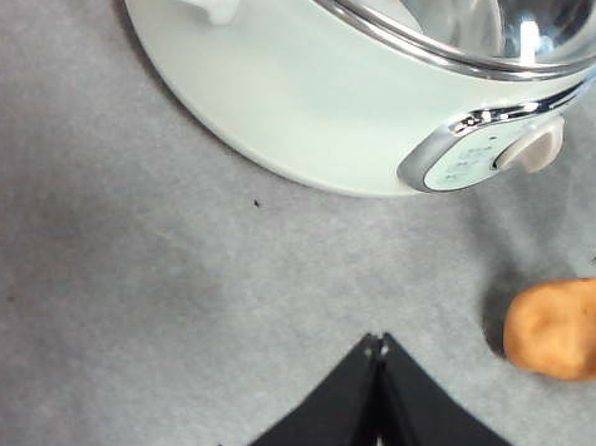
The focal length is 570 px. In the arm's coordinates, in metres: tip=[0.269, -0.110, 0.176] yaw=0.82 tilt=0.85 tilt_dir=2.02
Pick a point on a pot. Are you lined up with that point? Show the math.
Pot: pixel (331, 100)
Spot straight below the gripper: (242, 440)
Offset right in the image ≈ 0.007 m
Offset up in the image ≈ 0.123 m
Image right, in the arm's axes = (cos(yaw), sin(yaw)) = (cos(0.82), sin(0.82)) = (0.682, 0.731)
Image up, in the arm's axes = (-sin(yaw), cos(yaw)) = (-0.731, 0.682)
Move = offset right * image right + offset up * image up = 0.007 * (0.682, 0.731) + 0.123 * (-0.731, 0.682) = (-0.085, 0.089) m
Goal = tip + move = (0.269, -0.110) + (-0.085, 0.089) = (0.184, -0.021) m
Length of the move = sqrt((-0.085)^2 + 0.089^2) = 0.123 m
Lined up (within 0.02 m)? 0.123 >= 0.02, so no
